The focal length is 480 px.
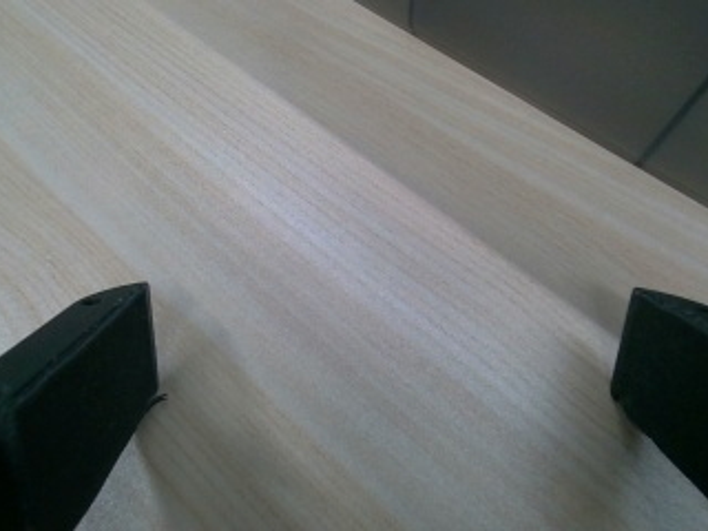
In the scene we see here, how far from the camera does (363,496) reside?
0.090 metres

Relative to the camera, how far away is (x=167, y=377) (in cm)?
9.9

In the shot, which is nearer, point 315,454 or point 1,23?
point 315,454

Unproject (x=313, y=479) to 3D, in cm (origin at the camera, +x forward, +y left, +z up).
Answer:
(9.1, 0.8, -4.1)

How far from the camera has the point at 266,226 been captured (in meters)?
0.115

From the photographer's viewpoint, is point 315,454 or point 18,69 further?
point 18,69

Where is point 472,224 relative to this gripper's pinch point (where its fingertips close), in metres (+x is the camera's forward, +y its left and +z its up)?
(0.004, -0.024, 0.018)

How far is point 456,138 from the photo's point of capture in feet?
0.421

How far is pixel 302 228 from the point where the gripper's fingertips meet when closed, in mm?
24

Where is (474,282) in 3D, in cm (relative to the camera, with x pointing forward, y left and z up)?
(11.0, -2.7, -0.4)

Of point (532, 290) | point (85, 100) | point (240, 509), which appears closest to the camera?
point (240, 509)

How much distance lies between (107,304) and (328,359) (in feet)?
0.151

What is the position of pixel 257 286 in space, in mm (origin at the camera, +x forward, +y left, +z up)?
(108, 22, -5)

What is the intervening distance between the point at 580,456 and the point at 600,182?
67 millimetres

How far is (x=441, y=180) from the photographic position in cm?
12.2

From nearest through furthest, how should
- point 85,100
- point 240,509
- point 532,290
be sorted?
point 240,509
point 532,290
point 85,100

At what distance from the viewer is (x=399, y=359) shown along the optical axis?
102 millimetres

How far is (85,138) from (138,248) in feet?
0.132

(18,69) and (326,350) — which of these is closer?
(326,350)

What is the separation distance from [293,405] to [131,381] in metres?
0.034

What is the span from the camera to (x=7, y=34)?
5.72 inches

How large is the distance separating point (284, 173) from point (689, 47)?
0.090 metres

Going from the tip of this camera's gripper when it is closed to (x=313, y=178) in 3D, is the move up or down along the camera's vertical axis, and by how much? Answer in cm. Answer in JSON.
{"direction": "up", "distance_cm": 3.1}

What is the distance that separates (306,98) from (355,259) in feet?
0.172

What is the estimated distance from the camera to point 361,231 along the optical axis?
11.5cm

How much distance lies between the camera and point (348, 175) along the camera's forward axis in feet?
0.401

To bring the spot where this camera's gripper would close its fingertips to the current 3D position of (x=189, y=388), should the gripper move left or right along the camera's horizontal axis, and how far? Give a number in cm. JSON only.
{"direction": "left", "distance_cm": 3.9}
